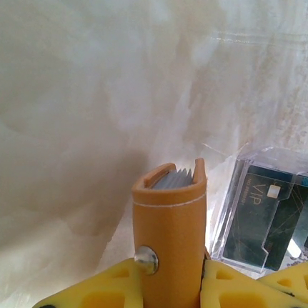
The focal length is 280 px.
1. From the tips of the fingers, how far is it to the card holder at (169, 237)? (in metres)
I'd put it at 0.038 metres.
